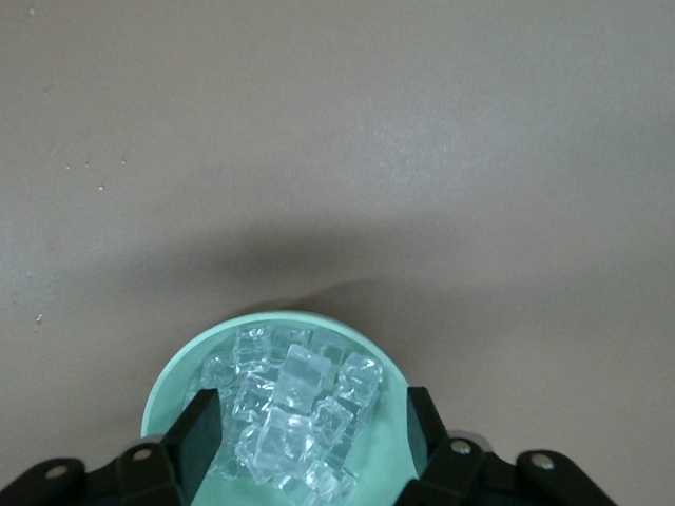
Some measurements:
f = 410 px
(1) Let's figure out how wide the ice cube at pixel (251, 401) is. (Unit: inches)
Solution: 0.7 inches
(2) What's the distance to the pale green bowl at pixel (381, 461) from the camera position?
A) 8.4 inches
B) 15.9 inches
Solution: A
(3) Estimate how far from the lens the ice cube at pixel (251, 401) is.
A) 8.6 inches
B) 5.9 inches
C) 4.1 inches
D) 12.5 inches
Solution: A
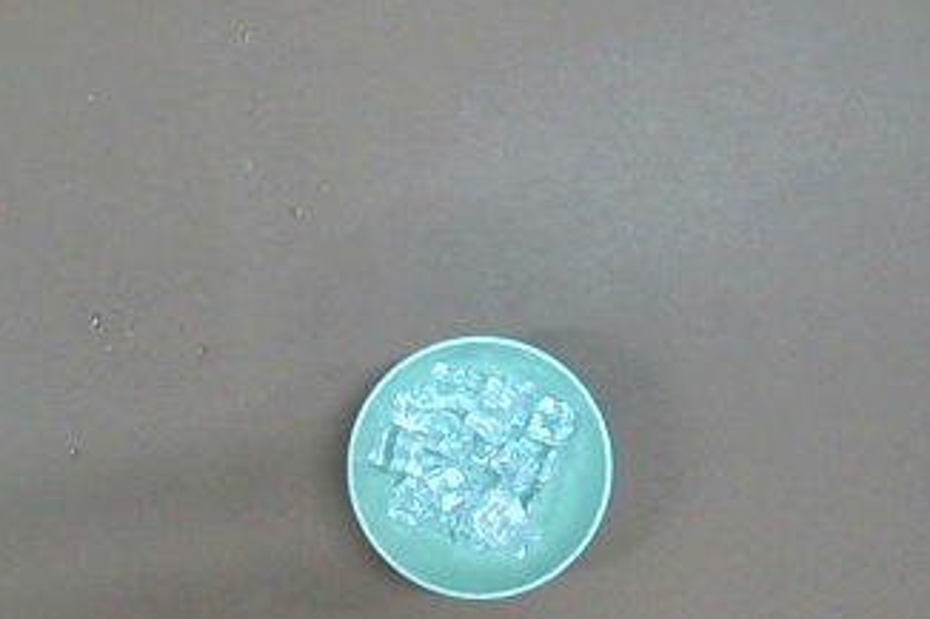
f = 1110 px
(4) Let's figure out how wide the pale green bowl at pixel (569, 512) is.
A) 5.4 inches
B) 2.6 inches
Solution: A
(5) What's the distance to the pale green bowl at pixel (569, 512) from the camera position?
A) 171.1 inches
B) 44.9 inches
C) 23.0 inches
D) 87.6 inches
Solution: C
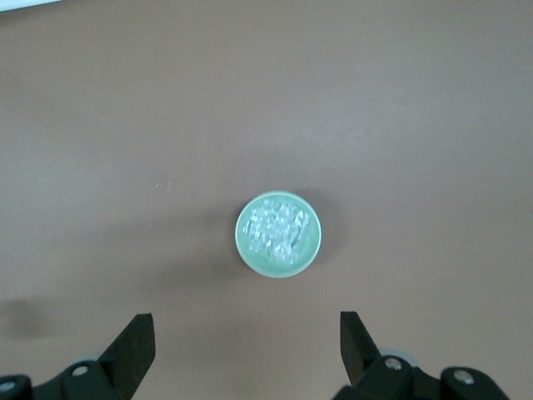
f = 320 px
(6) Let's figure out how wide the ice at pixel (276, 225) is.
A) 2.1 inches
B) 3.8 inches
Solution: B
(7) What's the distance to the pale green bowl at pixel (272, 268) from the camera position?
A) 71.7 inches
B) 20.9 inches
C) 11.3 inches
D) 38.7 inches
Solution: B
